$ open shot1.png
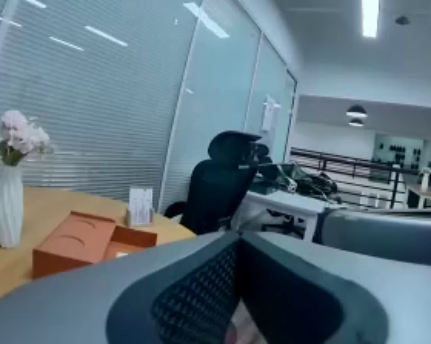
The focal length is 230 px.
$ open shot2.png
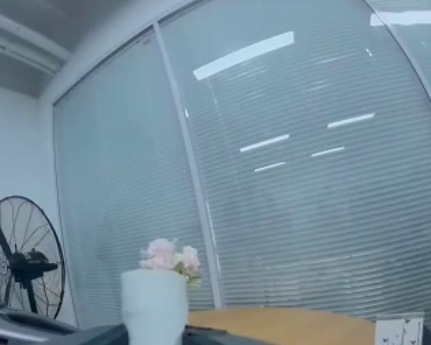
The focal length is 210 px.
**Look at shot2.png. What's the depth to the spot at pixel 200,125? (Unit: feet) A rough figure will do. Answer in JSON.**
{"value_ft": 3}

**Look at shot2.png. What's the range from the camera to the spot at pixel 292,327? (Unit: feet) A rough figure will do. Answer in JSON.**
{"value_ft": 2}

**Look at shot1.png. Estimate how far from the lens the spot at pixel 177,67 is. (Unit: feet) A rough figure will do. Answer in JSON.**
{"value_ft": 5}

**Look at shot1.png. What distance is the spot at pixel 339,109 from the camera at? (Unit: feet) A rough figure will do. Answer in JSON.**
{"value_ft": 14}

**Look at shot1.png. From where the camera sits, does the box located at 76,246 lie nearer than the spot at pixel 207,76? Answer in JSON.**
{"value": true}

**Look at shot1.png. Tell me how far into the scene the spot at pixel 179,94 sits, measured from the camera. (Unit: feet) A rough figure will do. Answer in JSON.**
{"value_ft": 5}

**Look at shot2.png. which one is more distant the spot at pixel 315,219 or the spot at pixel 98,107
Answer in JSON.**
{"value": "spot at pixel 98,107"}

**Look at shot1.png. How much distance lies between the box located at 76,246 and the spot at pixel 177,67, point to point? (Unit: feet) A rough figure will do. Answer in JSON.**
{"value_ft": 4}

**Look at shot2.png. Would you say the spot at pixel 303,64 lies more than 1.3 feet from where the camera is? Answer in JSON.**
{"value": true}

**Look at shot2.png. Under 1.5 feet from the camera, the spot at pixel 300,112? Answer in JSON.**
{"value": false}

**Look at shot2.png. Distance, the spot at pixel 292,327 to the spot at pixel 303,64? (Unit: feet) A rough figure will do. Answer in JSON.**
{"value_ft": 3}

